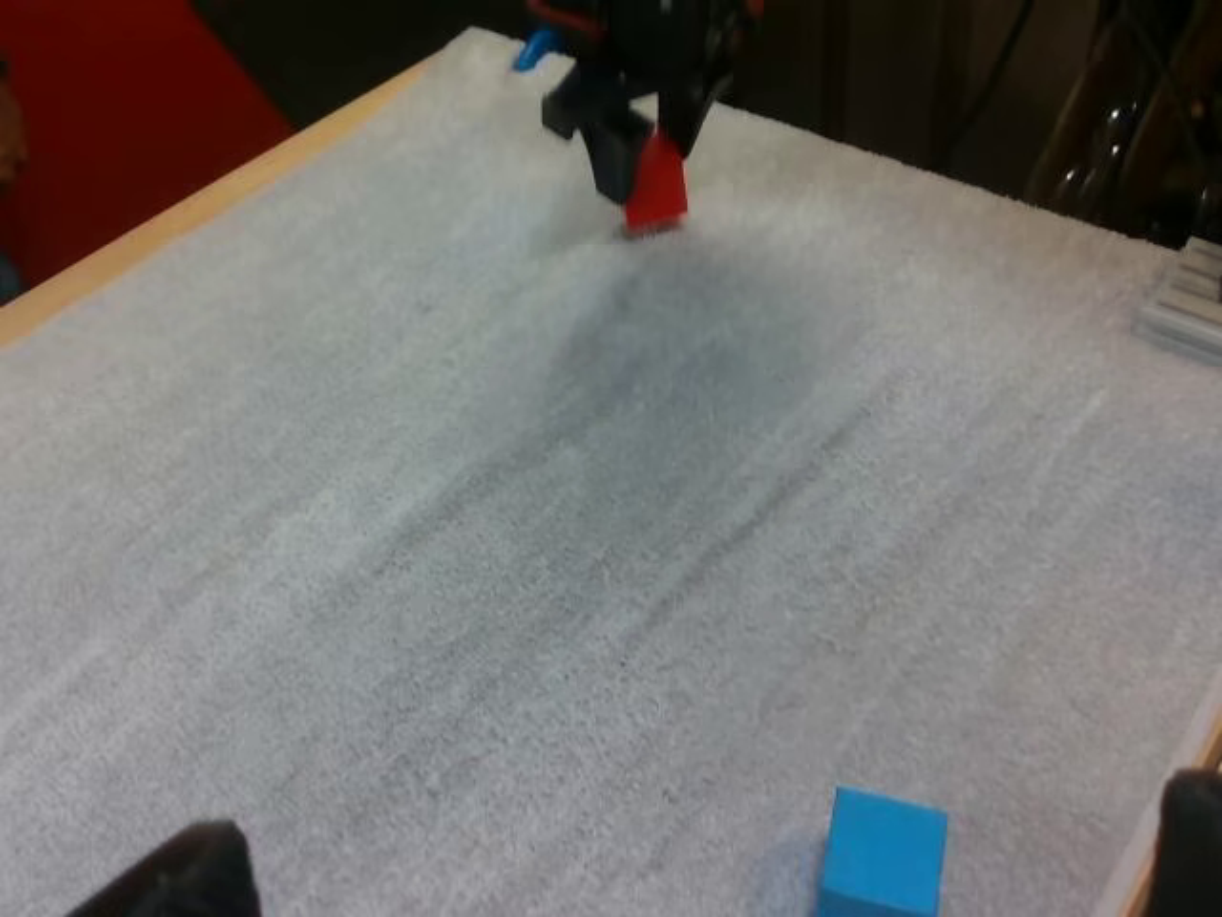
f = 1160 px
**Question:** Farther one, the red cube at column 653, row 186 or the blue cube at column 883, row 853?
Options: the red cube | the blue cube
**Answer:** the red cube

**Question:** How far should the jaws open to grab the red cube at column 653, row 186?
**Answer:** 0.027 m

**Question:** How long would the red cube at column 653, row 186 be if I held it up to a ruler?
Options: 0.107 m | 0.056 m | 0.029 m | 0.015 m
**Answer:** 0.056 m

